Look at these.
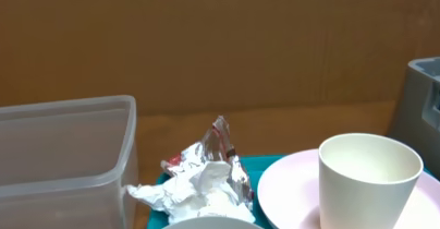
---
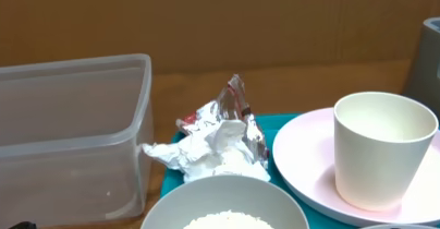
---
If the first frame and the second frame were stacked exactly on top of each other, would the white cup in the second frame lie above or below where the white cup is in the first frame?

above

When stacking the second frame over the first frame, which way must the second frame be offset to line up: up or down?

down

